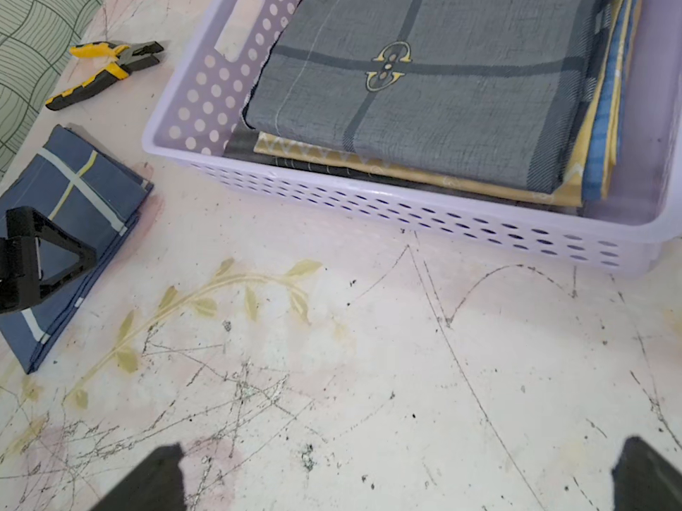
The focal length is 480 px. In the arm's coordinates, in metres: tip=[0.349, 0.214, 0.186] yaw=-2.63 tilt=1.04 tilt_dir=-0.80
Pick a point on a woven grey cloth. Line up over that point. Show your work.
Woven grey cloth: at (429, 58)
Going straight down, the gripper lands at: (532, 484)
Error right in the picture ≈ -0.023 m
Error up in the picture ≈ 0.215 m
Picture right, in the arm's axes = (cos(yaw), sin(yaw)) = (cos(-2.63), sin(-2.63)) = (-0.872, -0.490)
Picture up, in the arm's axes = (-sin(yaw), cos(yaw)) = (0.490, -0.872)
Move = error right · picture right + error up · picture up = -0.023 · (-0.872, -0.490) + 0.215 · (0.490, -0.872) = (0.125, -0.176) m
New position = tip + move = (0.349, 0.214) + (0.125, -0.176) = (0.474, 0.038) m
Distance to move = √(0.125² + (-0.176)²) = 0.216 m
Already lined up (within 0.02 m)? 0.216 ≥ 0.02, so no
